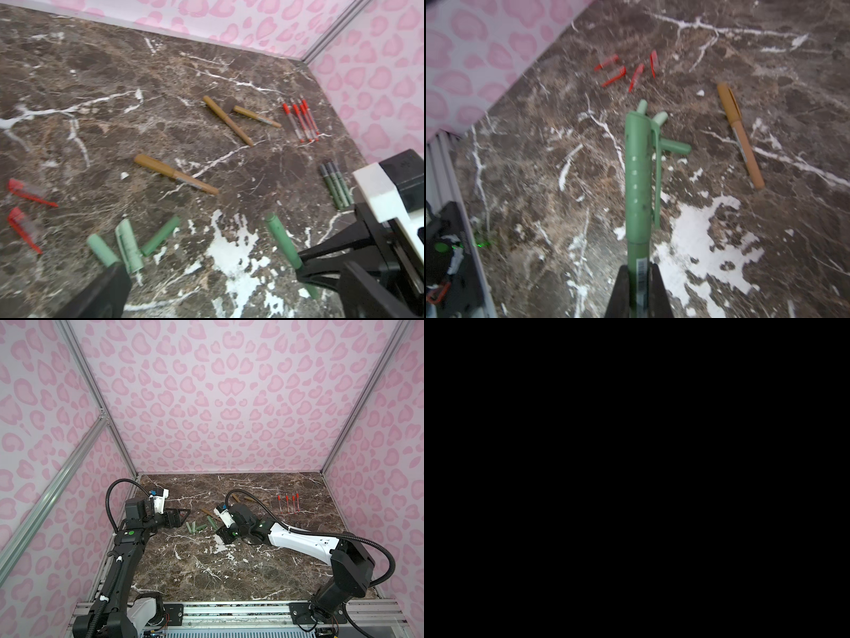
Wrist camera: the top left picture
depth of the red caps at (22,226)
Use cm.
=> 25.3 cm
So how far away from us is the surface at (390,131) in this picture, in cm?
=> 69.8 cm
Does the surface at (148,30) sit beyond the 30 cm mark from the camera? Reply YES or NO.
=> YES
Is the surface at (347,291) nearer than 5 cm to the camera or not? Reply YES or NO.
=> NO
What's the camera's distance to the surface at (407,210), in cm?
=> 15.5 cm
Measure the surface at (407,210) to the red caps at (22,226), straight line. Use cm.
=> 34.8 cm
